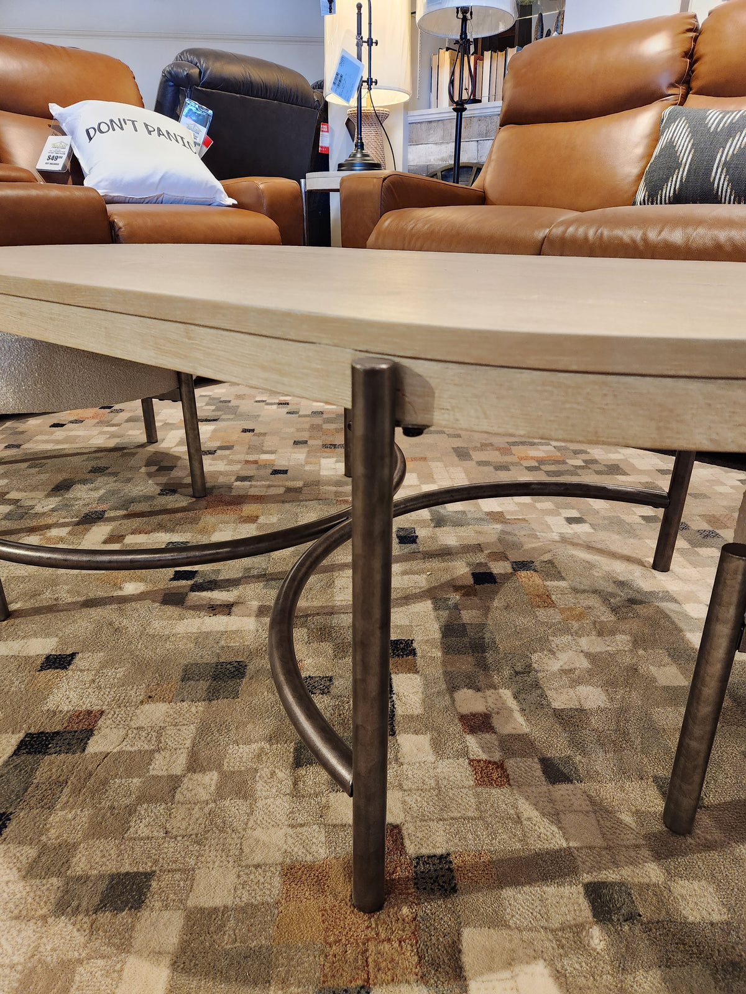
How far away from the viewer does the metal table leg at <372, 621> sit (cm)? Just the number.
63.5
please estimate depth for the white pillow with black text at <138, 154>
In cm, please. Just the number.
193.2
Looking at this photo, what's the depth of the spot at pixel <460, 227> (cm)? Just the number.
157.5
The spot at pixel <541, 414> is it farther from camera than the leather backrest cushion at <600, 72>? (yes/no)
no
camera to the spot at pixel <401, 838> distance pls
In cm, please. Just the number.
75.7
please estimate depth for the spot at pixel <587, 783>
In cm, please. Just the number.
79.9
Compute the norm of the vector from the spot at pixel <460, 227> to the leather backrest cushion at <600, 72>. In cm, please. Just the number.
60.2
